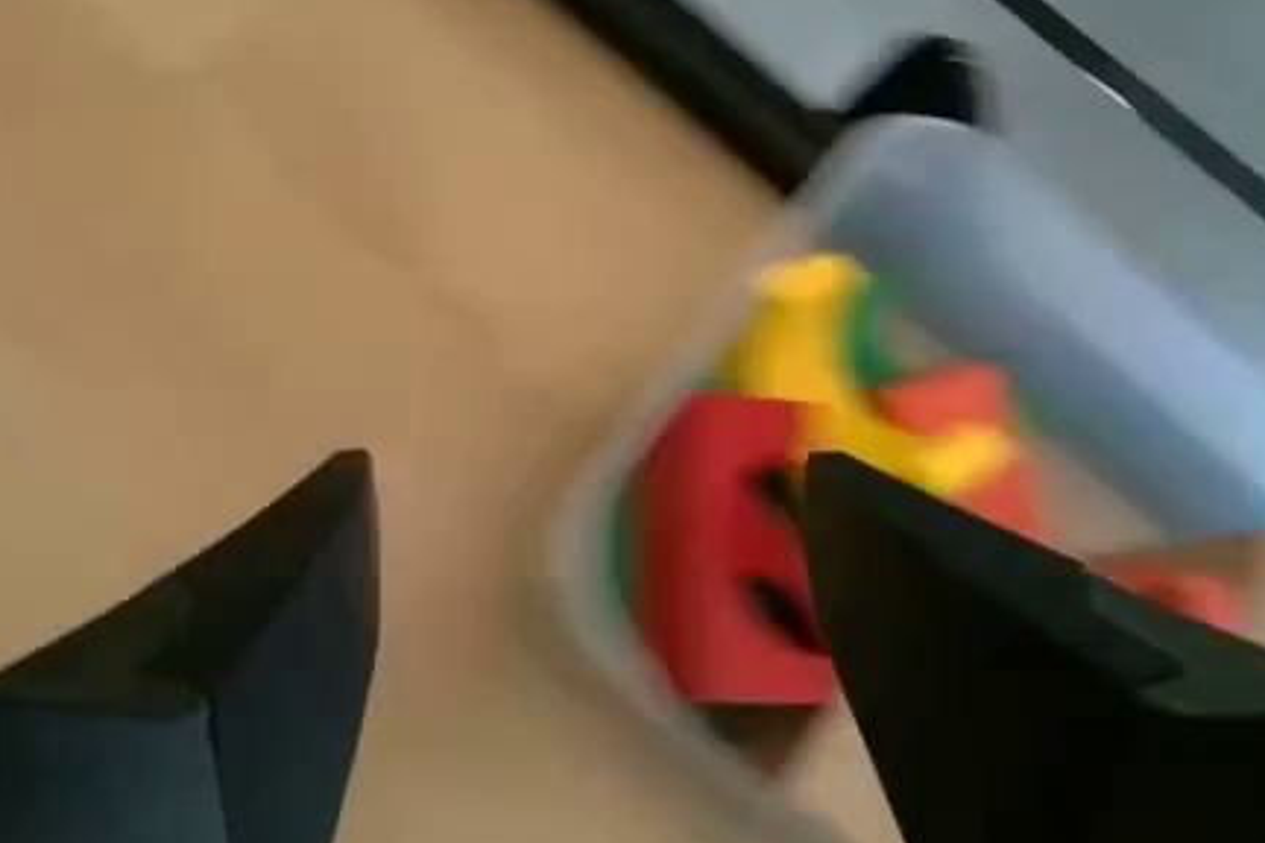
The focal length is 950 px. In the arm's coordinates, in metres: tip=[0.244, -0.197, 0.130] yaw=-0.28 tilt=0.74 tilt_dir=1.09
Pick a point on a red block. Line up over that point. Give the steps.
Red block: at (721, 548)
Going straight down, the gripper lands at: (446, 617)
Gap right in the image ≈ 0.047 m
Gap up in the image ≈ 0.008 m
Image right, in the arm's axes = (cos(yaw), sin(yaw)) = (cos(-0.28), sin(-0.28)) = (0.961, -0.276)
Image up, in the arm's axes = (-sin(yaw), cos(yaw)) = (0.276, 0.961)
Move = gap right · image right + gap up · image up = 0.047 · (0.961, -0.276) + 0.008 · (0.276, 0.961) = (0.047, -0.005) m
Target = tip + move = (0.244, -0.197) + (0.047, -0.005) = (0.291, -0.202) m
Distance to move = √(0.047² + (-0.005)²) = 0.047 m
Already lined up (within 0.02 m)? 0.047 ≥ 0.02, so no
